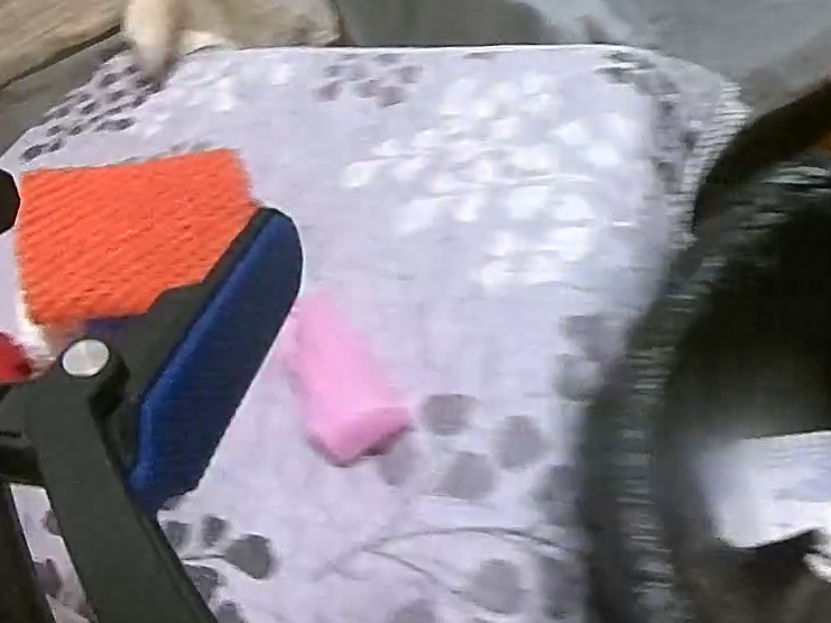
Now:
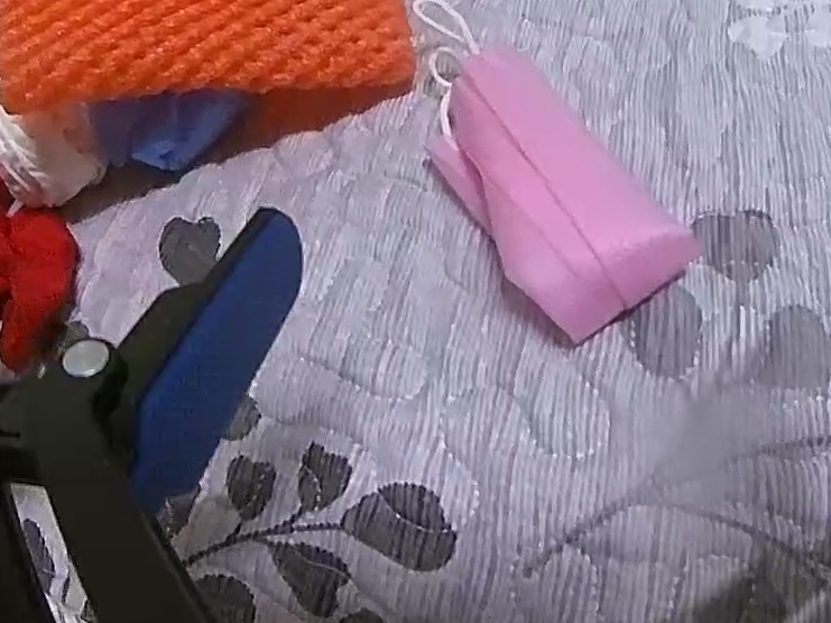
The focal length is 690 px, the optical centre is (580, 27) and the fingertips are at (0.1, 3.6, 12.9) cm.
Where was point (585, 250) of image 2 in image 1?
[345, 414]
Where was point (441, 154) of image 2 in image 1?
[286, 355]
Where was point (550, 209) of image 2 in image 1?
[330, 390]
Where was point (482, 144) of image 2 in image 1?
[304, 351]
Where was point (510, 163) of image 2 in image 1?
[314, 363]
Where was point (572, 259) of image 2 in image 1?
[338, 419]
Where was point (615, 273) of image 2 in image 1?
[361, 427]
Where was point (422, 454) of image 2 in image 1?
[266, 520]
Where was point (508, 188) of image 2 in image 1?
[312, 377]
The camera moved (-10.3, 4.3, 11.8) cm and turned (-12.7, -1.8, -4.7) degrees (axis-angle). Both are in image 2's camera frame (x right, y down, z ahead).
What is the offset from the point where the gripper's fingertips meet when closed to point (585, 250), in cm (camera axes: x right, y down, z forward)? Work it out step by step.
Same point in image 1: (345, 414)
Lens distortion: too large to triangulate
Depth ≈ 15.7 cm
Right of the camera ≈ 0.1 cm
Down from the camera ≈ 5.3 cm
From the fingertips = (right, down, depth) - fingertips = (0.1, 5.3, 15.7) - (0.1, 3.6, 12.9) = (0.0, 1.7, 2.8) cm
Between the fingers? no
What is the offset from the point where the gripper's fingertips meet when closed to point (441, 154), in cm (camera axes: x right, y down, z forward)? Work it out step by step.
Same point in image 1: (286, 355)
Lens distortion: too large to triangulate
Depth ≈ 19.9 cm
Right of the camera ≈ -4.1 cm
Down from the camera ≈ 3.8 cm
From the fingertips = (right, down, depth) - fingertips = (-4.1, 3.8, 19.9) - (0.1, 3.6, 12.9) = (-4.2, 0.2, 7.0) cm
Between the fingers? no
